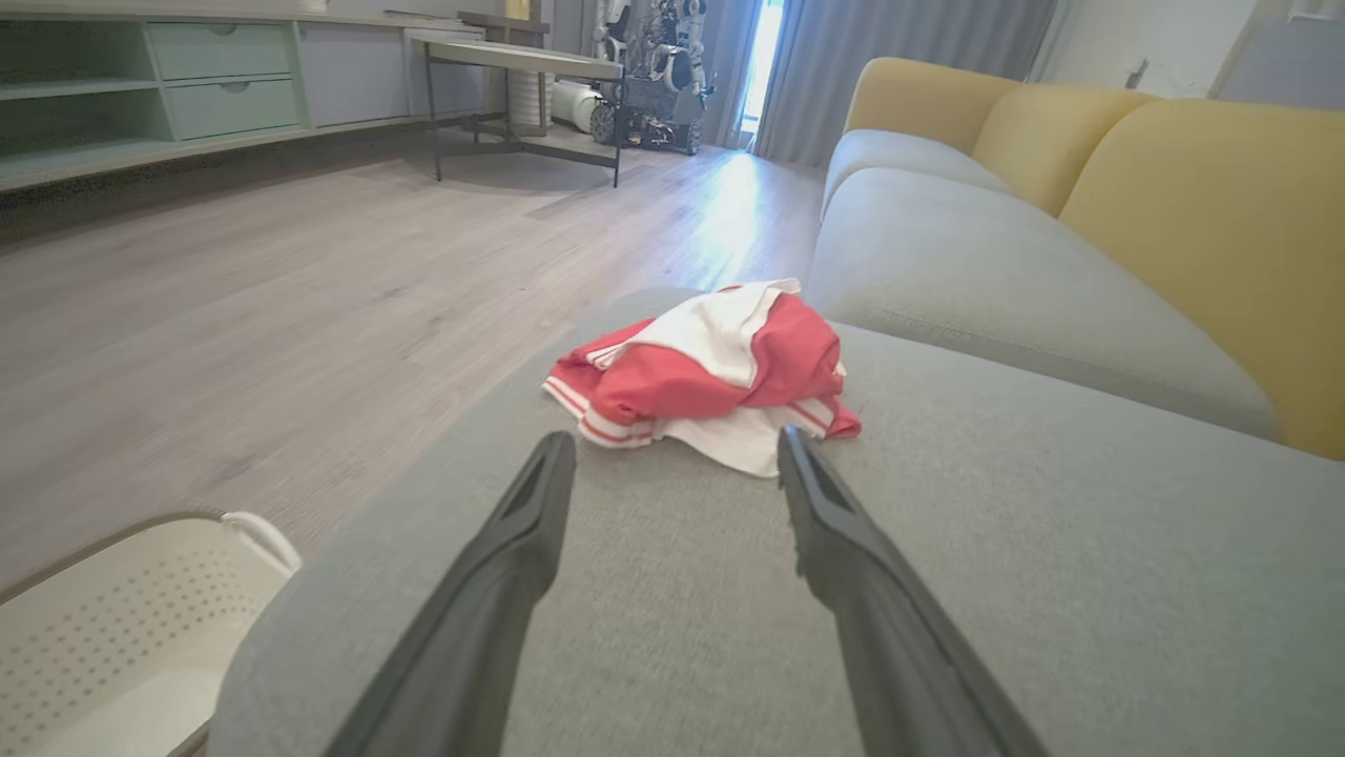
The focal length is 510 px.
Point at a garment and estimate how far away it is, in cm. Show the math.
Position in the image: (714, 373)
Endpoints: (599, 445), (838, 340)
Size in pixels = √((838 - 599)² + (445 - 340)²) = 261 px
Actual size ≈ 15.1 cm
Depth = focal length × actual size / size in pixels = 510 × 15.1 / 261 = 29.5 cm
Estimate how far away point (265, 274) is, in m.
1.18
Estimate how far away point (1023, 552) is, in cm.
26.5
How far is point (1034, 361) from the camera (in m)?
0.61
